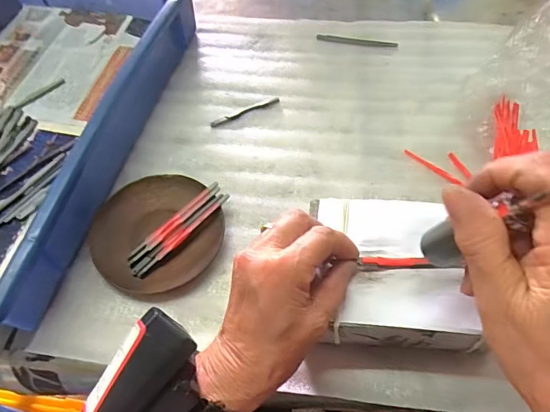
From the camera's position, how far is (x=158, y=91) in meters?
0.461

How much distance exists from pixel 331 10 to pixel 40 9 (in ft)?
1.287

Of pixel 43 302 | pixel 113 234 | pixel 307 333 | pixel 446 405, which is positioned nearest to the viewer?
pixel 307 333

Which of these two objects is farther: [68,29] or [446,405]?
[68,29]

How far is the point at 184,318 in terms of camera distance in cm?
34.1

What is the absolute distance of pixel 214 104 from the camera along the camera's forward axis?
18.30 inches

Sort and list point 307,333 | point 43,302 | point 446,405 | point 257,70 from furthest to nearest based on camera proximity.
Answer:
1. point 257,70
2. point 43,302
3. point 446,405
4. point 307,333

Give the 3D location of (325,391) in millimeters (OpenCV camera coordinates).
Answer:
(37, 138, 308)

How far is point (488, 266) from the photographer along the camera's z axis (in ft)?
0.603

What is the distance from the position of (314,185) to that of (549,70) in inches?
9.22

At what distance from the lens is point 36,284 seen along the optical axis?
318 mm

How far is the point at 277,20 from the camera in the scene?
537 mm

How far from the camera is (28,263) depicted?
0.301 meters

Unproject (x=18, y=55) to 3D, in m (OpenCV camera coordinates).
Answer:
(-0.322, -0.189, 0.521)

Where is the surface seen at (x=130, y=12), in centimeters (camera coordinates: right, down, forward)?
(-18.7, -25.0, 53.7)

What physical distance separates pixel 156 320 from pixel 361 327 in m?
0.139

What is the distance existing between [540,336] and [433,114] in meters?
0.320

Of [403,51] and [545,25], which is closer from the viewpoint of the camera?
[545,25]

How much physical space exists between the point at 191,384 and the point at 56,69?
43.7 centimetres

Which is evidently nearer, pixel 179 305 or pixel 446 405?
pixel 446 405

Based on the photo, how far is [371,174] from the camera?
0.407 metres

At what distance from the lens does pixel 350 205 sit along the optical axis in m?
0.322

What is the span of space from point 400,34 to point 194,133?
27.8cm
